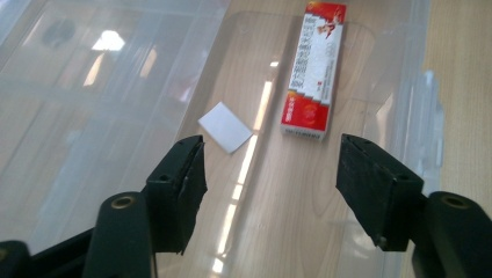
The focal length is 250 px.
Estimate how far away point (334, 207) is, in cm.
21.8
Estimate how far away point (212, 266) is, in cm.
21.8
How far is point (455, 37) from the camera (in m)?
0.252
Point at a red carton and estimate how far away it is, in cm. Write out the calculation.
Pixel: (308, 101)
Opposite edges: (293, 64), (334, 73)
Apparent size = √((334 - 293)² + (73 - 64)²) = 42 px
Real size ≈ 3.9 cm
Depth = focal length × real size / apparent size = 250 × 3.9 / 42 = 23.2 cm
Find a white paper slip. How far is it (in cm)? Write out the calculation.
Pixel: (224, 126)
Opposite edges: (213, 139), (236, 116)
Apparent size = √((236 - 213)² + (139 - 116)²) = 33 px
Real size ≈ 3.3 cm
Depth = focal length × real size / apparent size = 250 × 3.3 / 33 = 25.0 cm
